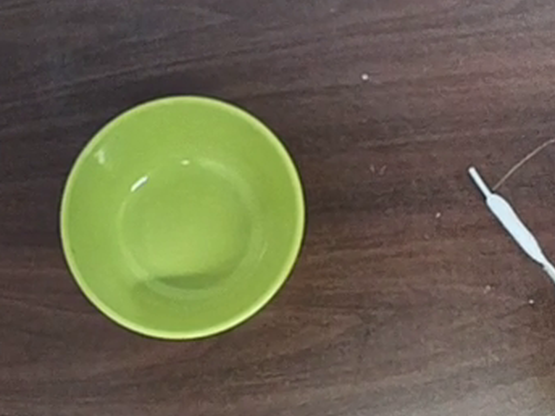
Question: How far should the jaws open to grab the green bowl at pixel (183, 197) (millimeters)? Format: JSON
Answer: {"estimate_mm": 114}

